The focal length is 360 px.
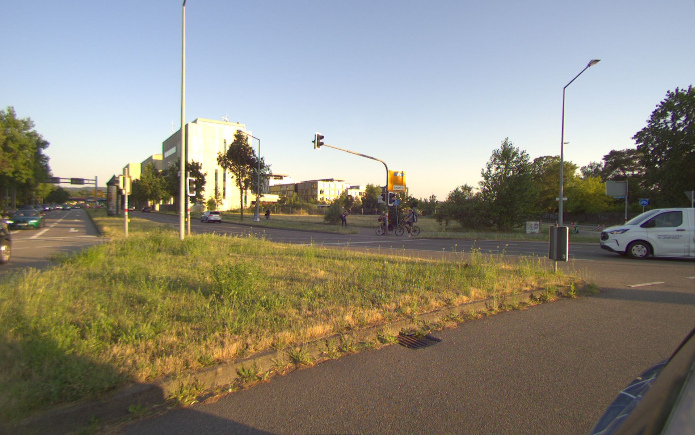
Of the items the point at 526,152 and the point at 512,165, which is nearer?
the point at 526,152

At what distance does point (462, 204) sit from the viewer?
30.8 meters

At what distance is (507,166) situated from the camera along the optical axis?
3019cm

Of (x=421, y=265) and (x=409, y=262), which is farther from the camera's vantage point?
(x=409, y=262)

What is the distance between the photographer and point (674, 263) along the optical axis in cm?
1150

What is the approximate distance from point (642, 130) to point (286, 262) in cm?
6964

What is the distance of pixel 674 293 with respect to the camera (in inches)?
271

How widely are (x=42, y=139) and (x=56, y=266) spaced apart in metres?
54.2

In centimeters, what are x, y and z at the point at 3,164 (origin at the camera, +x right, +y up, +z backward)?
(-4351, 609, -4604)

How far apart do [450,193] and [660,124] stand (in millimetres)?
42845

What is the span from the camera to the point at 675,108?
49.1 meters

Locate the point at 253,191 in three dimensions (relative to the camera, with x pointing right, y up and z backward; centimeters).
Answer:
(-1181, 283, -4744)

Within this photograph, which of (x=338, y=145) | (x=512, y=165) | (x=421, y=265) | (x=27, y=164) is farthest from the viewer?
(x=27, y=164)

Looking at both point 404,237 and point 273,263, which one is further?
point 404,237

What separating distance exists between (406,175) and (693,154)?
159 ft

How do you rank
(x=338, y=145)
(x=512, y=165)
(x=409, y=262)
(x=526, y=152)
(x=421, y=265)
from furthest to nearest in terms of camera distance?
1. (x=512, y=165)
2. (x=526, y=152)
3. (x=338, y=145)
4. (x=409, y=262)
5. (x=421, y=265)

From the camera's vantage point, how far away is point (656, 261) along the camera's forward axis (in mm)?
12178

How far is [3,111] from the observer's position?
1830 inches

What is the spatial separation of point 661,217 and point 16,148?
199ft

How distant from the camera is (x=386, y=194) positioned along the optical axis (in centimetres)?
2638

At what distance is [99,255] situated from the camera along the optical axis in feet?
29.9

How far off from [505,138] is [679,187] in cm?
4504

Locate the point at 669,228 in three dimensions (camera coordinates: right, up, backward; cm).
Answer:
(1185, -55, -1305)
